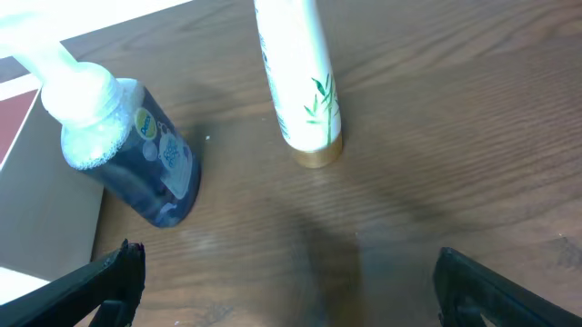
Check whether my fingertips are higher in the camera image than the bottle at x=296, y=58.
No.
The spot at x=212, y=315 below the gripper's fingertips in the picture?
Yes.
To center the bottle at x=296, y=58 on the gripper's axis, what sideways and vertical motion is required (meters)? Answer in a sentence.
The gripper should go 0.004 meters to the right and 0.055 meters up.
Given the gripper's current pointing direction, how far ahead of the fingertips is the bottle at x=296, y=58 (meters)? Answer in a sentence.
In the pointing direction, the distance still to close between the jaws and the bottle at x=296, y=58 is 0.110 meters.
